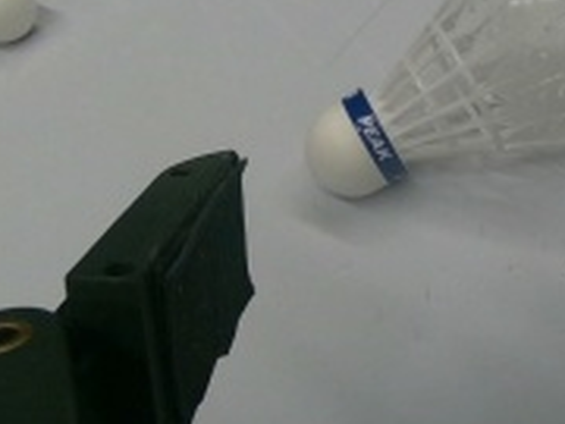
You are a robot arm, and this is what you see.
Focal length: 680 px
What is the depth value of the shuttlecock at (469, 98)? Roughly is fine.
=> 16cm
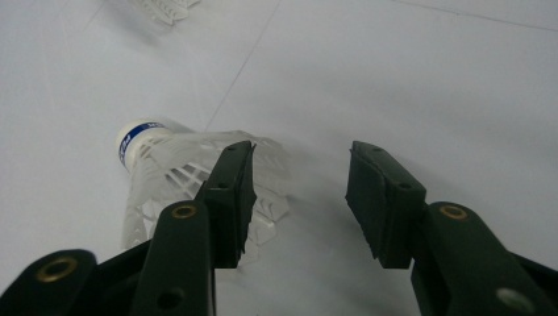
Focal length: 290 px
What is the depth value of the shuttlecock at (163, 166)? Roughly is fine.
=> 12cm
